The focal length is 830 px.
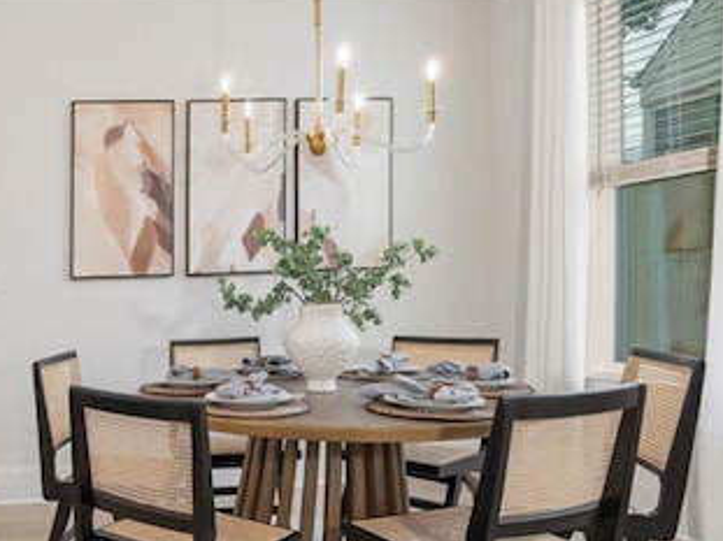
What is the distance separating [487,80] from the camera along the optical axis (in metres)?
4.42

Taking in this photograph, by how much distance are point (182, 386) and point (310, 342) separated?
0.41 metres

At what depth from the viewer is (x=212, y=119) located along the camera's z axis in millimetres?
4151

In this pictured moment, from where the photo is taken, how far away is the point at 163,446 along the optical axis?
5.82 feet

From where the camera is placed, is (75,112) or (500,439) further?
(75,112)

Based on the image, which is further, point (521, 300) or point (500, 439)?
point (521, 300)

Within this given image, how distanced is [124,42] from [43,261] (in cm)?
116

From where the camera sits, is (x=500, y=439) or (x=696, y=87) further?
(x=696, y=87)

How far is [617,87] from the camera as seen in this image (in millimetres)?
3879

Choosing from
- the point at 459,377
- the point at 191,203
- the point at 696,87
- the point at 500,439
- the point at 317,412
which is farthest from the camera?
the point at 191,203

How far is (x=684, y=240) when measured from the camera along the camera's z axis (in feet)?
11.7

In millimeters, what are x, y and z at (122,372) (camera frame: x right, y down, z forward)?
(-1201, 512, 4080)

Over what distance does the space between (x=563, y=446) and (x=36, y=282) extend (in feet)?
9.93

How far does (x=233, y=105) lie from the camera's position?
4133mm

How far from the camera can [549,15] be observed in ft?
12.9

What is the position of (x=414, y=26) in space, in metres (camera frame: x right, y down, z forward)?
(0.27, -1.25, 4.36)

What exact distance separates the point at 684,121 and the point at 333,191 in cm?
163

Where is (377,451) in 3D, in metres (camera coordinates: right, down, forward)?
(0.04, 0.53, 2.40)

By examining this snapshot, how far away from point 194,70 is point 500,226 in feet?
5.75

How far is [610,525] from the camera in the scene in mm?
1894

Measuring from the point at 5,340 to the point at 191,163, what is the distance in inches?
49.8

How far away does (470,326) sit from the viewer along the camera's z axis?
437 cm

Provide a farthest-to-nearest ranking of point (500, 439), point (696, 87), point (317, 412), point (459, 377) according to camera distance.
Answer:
point (696, 87) > point (459, 377) > point (317, 412) > point (500, 439)
